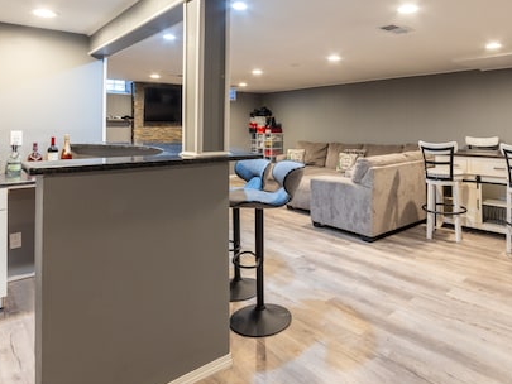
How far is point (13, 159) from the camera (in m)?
3.055
